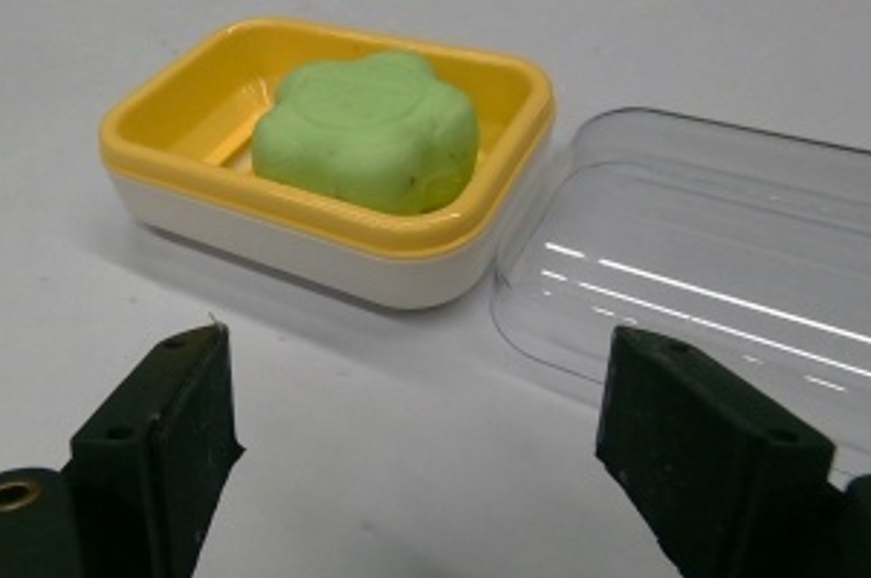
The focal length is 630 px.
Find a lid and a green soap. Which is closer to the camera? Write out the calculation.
Lid: at (779, 249), depth ~ 18.5 cm
Green soap: at (366, 137), depth ~ 16.4 cm
Depths: 16.4 < 18.5
Closer: green soap
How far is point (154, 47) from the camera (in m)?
0.306
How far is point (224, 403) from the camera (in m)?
0.094
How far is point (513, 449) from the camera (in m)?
0.155
